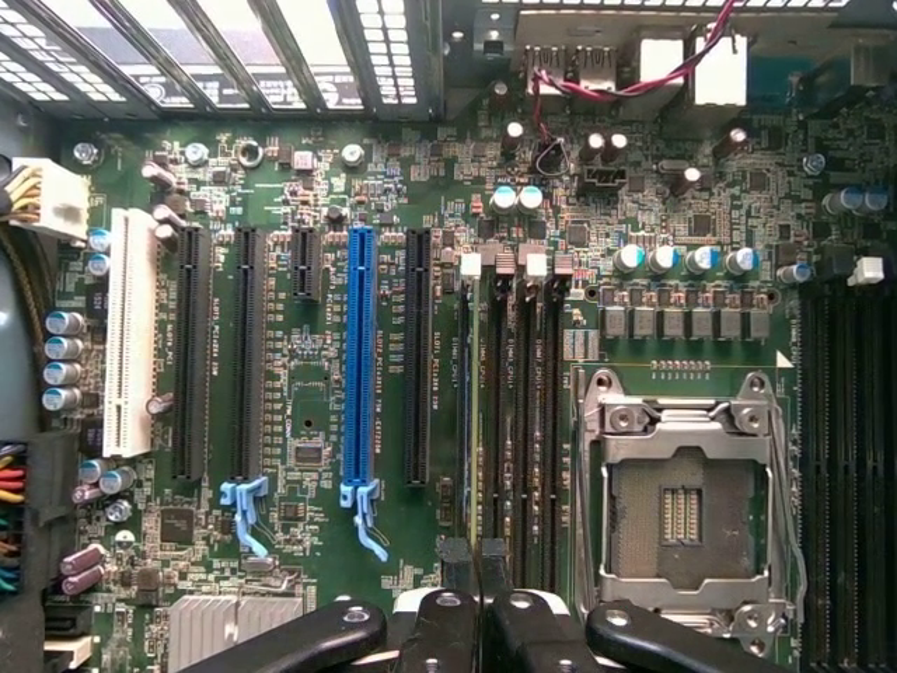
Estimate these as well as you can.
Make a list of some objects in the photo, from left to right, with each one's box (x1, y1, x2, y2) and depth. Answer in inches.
- silver cylindrical capacitor: [42, 387, 83, 412], 7.6 in
- silver cylindrical capacitor: [43, 336, 84, 360], 7.7 in
- silver cylindrical capacitor: [45, 311, 85, 335], 7.7 in
- silver cylindrical capacitor: [59, 544, 105, 576], 7.7 in
- silver cylindrical capacitor: [62, 565, 105, 596], 7.4 in
- silver cylindrical capacitor: [98, 467, 136, 495], 7.6 in
- white PCI slot: [102, 209, 157, 458], 7.5 in
- silver cylindrical capacitor: [142, 161, 177, 191], 7.6 in
- black PCIe slot: [171, 227, 212, 481], 7.6 in
- black PCIe slot: [231, 227, 266, 480], 7.6 in
- blue PCIe slot: [341, 226, 387, 561], 7.5 in
- black PCIe slot: [404, 229, 432, 487], 7.7 in
- silver cylindrical capacitor: [489, 185, 517, 215], 7.7 in
- silver cylindrical capacitor: [517, 185, 544, 215], 7.7 in
- silver cylindrical capacitor: [612, 244, 645, 273], 7.7 in
- silver cylindrical capacitor: [648, 245, 680, 275], 7.7 in
- silver cylindrical capacitor: [684, 245, 719, 275], 7.7 in
- silver cylindrical capacitor: [723, 247, 757, 275], 7.7 in
- silver cylindrical capacitor: [776, 262, 813, 285], 7.7 in
- silver cylindrical capacitor: [823, 186, 863, 215], 7.7 in

